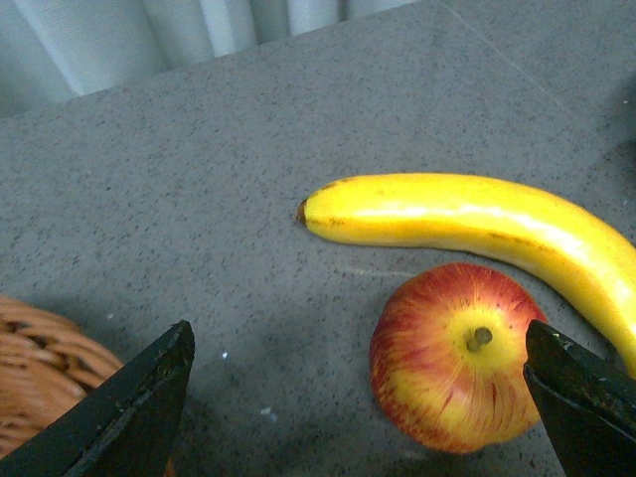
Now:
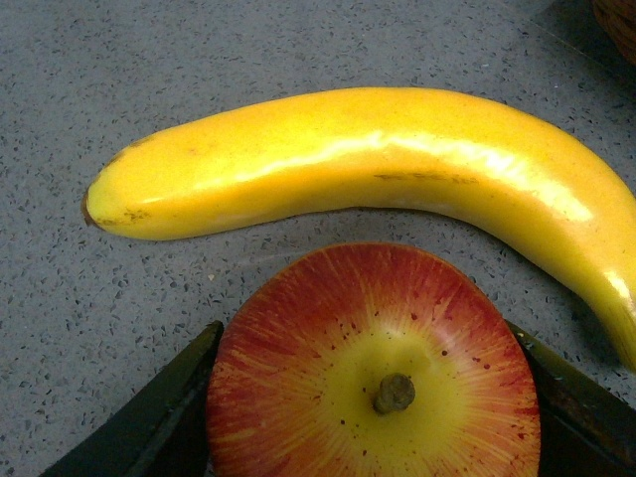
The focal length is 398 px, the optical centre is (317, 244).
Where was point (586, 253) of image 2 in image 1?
[621, 313]
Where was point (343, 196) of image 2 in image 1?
[463, 241]
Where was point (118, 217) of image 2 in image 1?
[324, 220]
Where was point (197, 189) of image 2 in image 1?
[378, 215]
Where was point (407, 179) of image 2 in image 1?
[509, 240]
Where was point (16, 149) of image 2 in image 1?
[242, 162]
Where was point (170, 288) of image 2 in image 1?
[333, 273]
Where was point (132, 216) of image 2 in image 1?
[333, 222]
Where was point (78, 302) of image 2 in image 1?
[273, 267]
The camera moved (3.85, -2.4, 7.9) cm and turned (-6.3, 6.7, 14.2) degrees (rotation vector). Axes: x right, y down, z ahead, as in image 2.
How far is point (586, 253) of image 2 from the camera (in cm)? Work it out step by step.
Same point in image 1: (621, 313)
Lens distortion: small
Without the rotation = (621, 313) rotated by (6.3, -6.7, -14.2) degrees = (554, 201)
Shift in y = 201 - 253 = -52 px
Pixels from centre = 201 - 244 = -43 px
Depth = (focal length * move down - pixels from centre * move ahead) / shift = (398 * (-2.4) - (-43) * 7.9) / (-52) = (-955.2 - (-339.7)) / (-52) = -615.5 / (-52) = 11.8 cm
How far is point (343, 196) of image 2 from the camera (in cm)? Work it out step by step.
Same point in image 1: (463, 241)
Lens distortion: small
Without the rotation = (463, 241) rotated by (6.3, -6.7, -14.2) degrees = (404, 169)
Shift in x = 404 - 343 = 61 px
Pixels from centre = 404 - 317 = 87 px
Depth = (focal length * move right - pixels from centre * move ahead) / shift = (398 * 3.85 - 87 * 7.9) / 61 = (1532.3 - 687.3) / 61 = 845 / 61 = 13.9 cm
